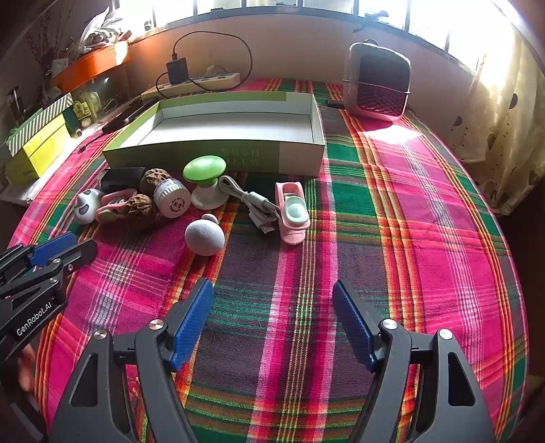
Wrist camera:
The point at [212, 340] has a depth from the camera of 0.103 metres.
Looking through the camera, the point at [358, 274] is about 0.128 metres away.
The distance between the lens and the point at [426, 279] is 0.122 metres.
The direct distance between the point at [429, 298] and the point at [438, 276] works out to 0.023 metres.
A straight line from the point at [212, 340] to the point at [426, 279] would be 0.153 metres long.
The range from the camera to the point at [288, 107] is 0.263 metres.
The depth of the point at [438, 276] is 0.122 metres.
